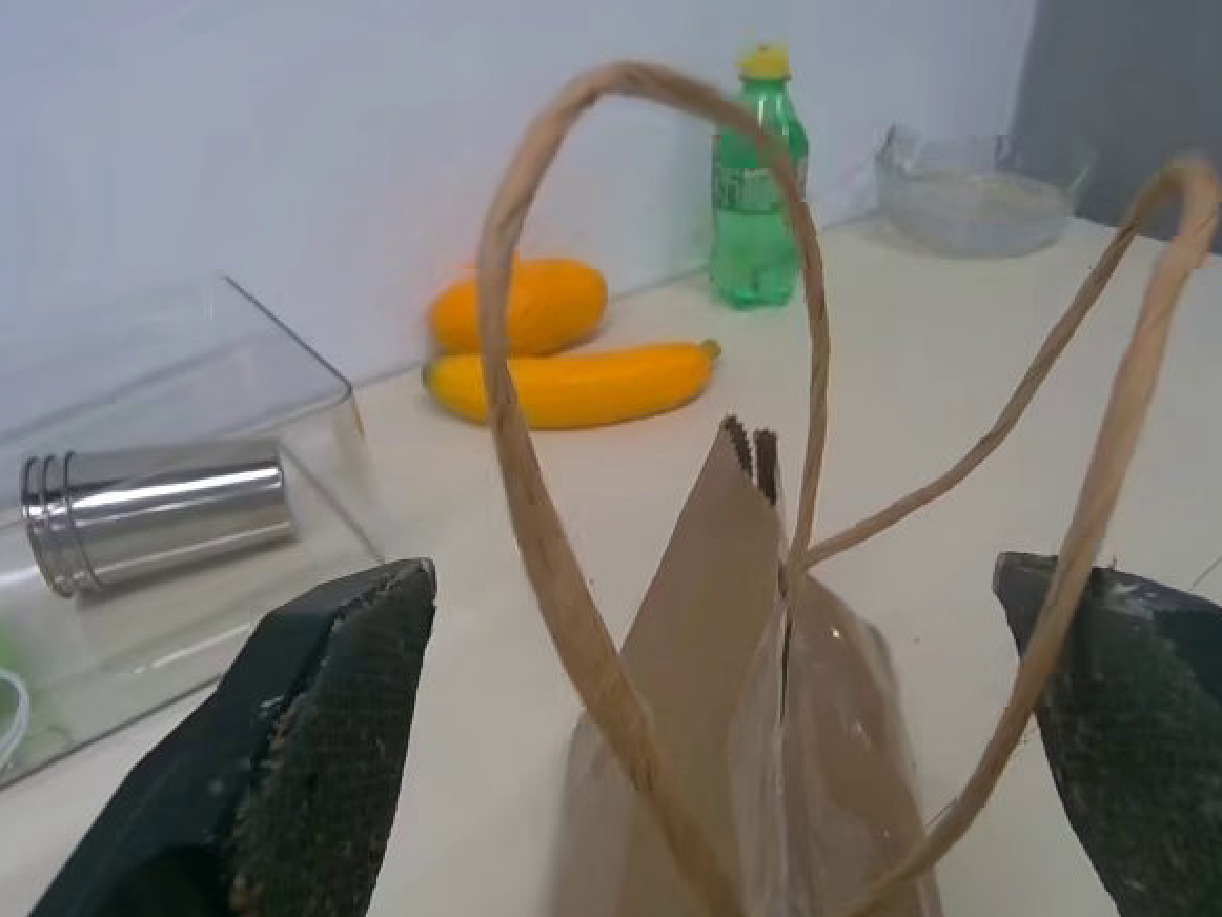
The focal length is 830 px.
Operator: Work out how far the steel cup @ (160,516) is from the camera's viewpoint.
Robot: 34.3 cm.
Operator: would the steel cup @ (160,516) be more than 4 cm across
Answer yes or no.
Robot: Yes.
